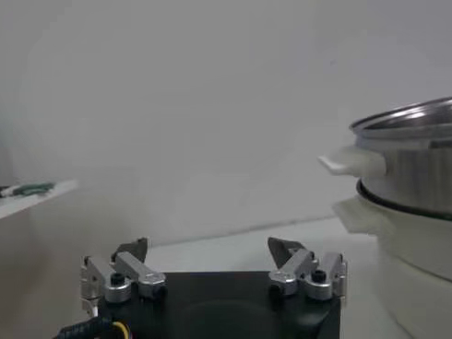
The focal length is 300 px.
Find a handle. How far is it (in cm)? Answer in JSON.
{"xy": [359, 162], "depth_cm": 27.8}
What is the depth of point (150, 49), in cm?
66.4
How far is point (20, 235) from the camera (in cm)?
81.5
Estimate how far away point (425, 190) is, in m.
0.234
